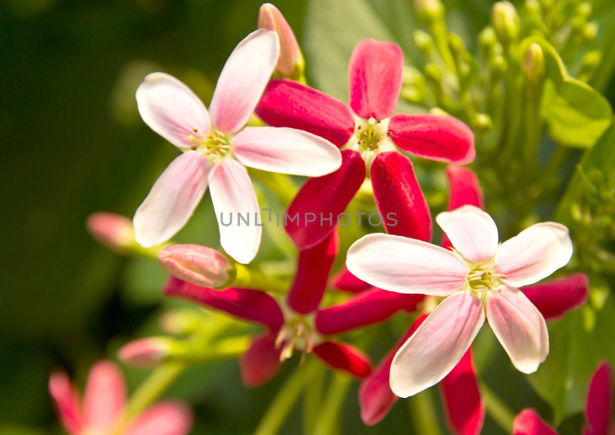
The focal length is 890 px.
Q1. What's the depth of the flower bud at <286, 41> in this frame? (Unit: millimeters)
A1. 120 mm

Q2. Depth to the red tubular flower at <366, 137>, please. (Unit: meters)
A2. 0.116 m

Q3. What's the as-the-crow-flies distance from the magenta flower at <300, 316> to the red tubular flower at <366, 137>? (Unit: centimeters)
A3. 2.7 cm

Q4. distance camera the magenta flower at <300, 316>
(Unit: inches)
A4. 4.9 in

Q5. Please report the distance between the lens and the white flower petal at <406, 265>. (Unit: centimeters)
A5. 10.7 cm

